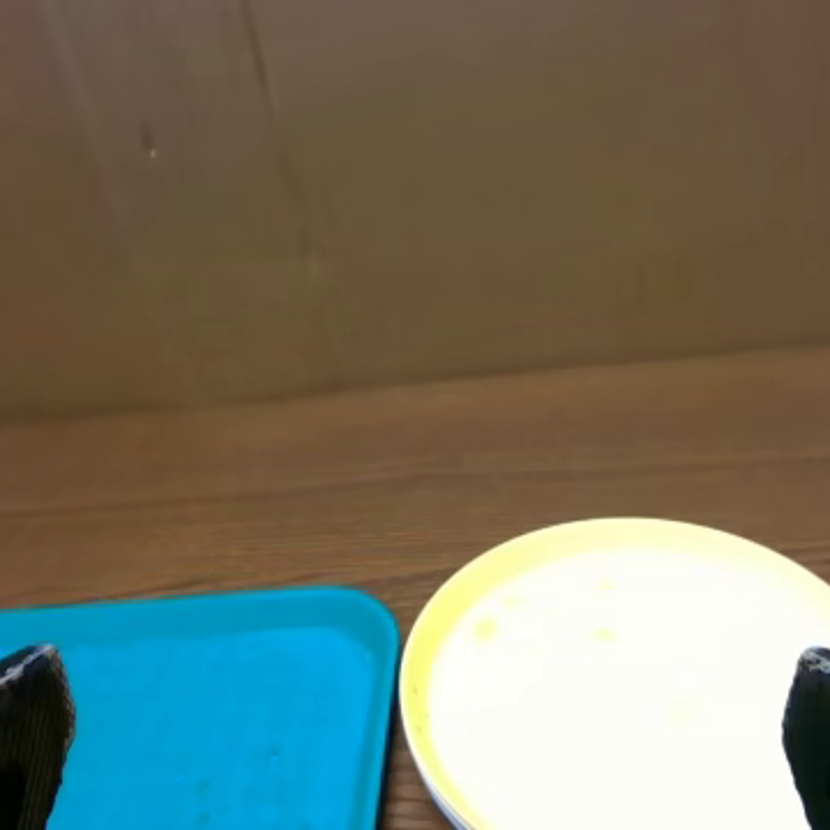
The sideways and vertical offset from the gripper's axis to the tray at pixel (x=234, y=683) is 9.1 centimetres to the left and 19.3 centimetres down.
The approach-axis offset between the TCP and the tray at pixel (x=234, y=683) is 19.6 centimetres.
